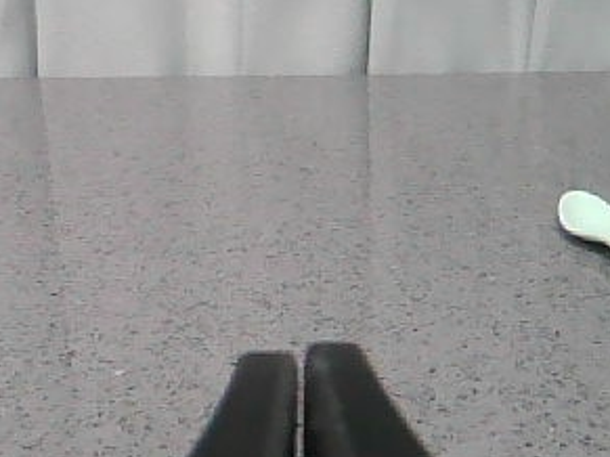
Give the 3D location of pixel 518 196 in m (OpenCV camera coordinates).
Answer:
(0.120, -0.018, 0.590)

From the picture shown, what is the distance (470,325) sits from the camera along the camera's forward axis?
44.3cm

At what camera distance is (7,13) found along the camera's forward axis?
83.4 centimetres

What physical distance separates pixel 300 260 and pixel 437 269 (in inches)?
2.56

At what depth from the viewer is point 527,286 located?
0.479m

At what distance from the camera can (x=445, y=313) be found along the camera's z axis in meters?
0.454

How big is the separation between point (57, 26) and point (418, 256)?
1.479ft

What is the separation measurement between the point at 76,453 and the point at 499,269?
0.224 m

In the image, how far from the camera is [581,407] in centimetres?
38.3

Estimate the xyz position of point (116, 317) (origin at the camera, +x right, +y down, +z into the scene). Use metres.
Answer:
(-0.080, 0.038, 0.450)

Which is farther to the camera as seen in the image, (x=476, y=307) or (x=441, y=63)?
(x=441, y=63)

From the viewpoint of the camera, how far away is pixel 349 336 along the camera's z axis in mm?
433

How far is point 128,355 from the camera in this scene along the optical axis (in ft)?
1.378

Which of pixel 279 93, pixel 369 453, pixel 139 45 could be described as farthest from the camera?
pixel 139 45

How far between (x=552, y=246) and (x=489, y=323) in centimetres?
9.6

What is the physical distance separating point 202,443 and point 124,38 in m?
0.784

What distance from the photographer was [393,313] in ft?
1.490

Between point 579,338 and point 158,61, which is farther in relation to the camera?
point 158,61

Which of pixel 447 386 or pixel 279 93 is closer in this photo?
pixel 447 386

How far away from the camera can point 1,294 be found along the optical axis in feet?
1.546

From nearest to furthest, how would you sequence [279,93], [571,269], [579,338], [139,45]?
[579,338]
[571,269]
[279,93]
[139,45]

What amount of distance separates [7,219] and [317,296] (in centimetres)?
19.2

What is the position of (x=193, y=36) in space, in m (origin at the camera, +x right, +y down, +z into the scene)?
(-0.092, -0.158, 0.857)
